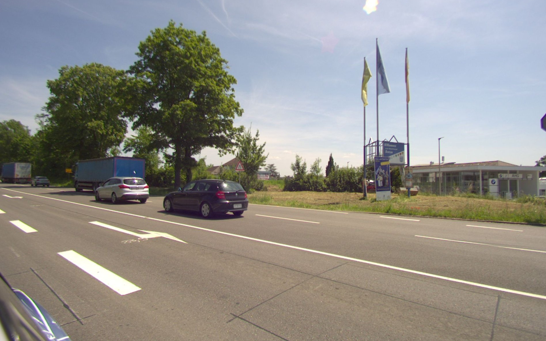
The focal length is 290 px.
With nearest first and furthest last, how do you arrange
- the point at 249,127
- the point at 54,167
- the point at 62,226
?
the point at 62,226 → the point at 249,127 → the point at 54,167

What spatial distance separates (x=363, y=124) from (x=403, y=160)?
4253 millimetres

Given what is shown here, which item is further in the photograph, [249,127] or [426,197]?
[249,127]

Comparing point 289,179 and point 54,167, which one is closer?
point 289,179

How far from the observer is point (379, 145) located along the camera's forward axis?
76.1ft

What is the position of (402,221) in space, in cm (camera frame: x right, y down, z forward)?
(464, 179, 1039)

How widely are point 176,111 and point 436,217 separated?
68.0ft

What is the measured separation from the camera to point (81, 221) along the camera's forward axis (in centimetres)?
912

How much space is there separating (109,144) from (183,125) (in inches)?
723

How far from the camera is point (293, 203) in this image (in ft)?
54.7

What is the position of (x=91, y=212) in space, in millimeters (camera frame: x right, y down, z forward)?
(-7162, 1629, 11211)

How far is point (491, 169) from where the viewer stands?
5219cm

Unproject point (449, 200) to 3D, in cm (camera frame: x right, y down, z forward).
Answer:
(1214, 197, 1999)

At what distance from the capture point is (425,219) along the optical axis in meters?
11.4

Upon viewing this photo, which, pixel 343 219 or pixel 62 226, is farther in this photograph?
pixel 343 219

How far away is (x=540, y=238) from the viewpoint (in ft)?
25.3

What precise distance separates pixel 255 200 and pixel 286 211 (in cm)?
332

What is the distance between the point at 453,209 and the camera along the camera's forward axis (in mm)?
14627

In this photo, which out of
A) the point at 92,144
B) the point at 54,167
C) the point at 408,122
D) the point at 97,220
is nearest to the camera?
the point at 97,220

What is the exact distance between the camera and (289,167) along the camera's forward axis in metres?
38.6

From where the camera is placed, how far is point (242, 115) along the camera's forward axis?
32.2 meters

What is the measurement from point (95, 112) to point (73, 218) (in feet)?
154

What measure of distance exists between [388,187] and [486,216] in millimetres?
8862
